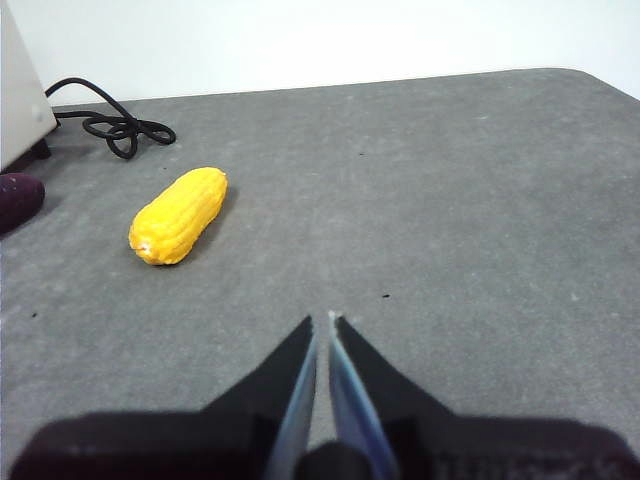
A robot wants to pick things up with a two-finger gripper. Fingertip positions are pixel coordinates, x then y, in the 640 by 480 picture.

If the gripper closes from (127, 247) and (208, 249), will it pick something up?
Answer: Yes

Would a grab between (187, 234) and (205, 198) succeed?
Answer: No

